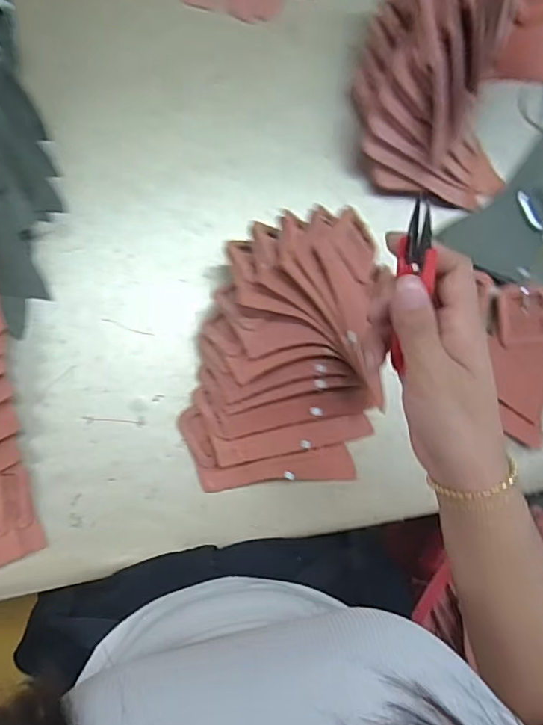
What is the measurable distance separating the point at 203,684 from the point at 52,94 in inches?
17.39

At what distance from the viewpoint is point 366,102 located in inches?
18.58

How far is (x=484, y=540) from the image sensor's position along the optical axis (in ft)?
1.02

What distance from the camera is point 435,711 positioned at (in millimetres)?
210

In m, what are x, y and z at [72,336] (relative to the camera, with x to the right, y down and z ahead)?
(-0.166, -0.020, 0.442)

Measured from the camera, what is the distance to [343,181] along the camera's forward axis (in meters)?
0.50

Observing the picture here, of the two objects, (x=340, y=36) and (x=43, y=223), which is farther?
(x=340, y=36)

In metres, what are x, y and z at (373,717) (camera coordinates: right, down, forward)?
(0.042, 0.146, 0.207)

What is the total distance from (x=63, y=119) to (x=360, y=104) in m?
0.24

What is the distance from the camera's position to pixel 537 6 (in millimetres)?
460

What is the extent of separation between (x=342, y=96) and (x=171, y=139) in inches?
5.98

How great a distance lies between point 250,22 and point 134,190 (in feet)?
0.57

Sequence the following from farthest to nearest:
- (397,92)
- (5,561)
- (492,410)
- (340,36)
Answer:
(340,36) > (397,92) > (5,561) > (492,410)

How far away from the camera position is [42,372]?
0.43 metres

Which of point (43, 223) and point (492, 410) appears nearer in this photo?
point (492, 410)

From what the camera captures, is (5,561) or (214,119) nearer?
(5,561)

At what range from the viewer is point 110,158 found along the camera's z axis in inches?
18.04

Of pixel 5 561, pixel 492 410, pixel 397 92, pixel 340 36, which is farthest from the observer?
pixel 340 36

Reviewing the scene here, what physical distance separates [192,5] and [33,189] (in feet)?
0.69

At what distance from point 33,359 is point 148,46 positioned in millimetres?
275

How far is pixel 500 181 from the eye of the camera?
52.2 cm

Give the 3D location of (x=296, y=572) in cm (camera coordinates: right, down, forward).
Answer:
(2.1, 17.6, 43.2)

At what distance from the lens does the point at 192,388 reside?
0.45 m
